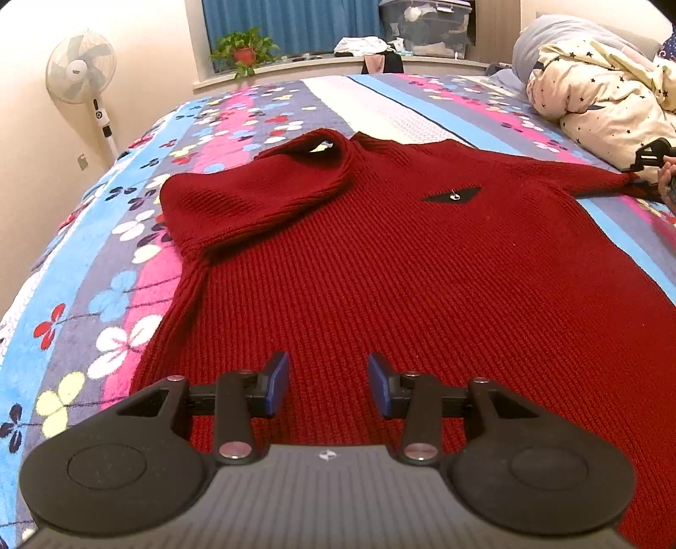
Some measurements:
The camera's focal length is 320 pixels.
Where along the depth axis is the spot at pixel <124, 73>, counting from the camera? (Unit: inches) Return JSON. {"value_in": 49.4}
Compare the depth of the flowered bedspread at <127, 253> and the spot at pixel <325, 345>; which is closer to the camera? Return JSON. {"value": "spot at pixel <325, 345>"}
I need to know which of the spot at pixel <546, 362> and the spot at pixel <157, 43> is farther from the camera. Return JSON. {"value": "spot at pixel <157, 43>"}
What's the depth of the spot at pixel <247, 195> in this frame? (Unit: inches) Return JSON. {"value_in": 13.1}
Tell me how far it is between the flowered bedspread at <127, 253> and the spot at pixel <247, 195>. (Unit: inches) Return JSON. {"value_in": 6.8}
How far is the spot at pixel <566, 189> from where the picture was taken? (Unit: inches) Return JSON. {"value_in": 13.5}
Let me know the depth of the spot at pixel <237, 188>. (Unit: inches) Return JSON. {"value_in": 13.6}
